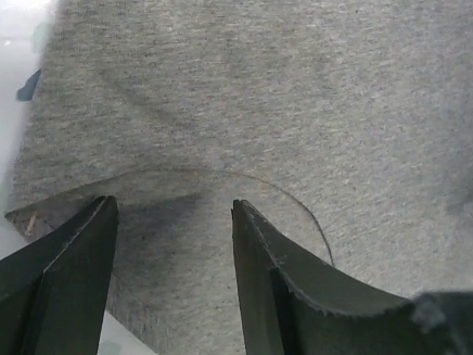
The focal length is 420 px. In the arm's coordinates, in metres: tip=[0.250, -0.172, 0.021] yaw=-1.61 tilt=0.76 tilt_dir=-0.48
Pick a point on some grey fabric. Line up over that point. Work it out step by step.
Grey fabric: at (367, 87)
Going straight down, the gripper lands at: (162, 199)
Offset right in the picture ~ 0.096 m
Offset up in the picture ~ 0.041 m
Picture right, in the arm's axes = (cos(yaw), sin(yaw)) = (cos(-1.61), sin(-1.61)) = (-0.039, -0.999)
Picture up, in the arm's axes = (-sin(yaw), cos(yaw)) = (0.999, -0.039)
Move = offset right * picture right + offset up * picture up = 0.096 * (-0.039, -0.999) + 0.041 * (0.999, -0.039) = (0.037, -0.098) m
Target = tip + move = (0.250, -0.172) + (0.037, -0.098) = (0.287, -0.270) m
Length of the move = sqrt(0.037**2 + (-0.098)**2) = 0.105 m
Already lined up (within 0.02 m)? 0.105 >= 0.02, so no
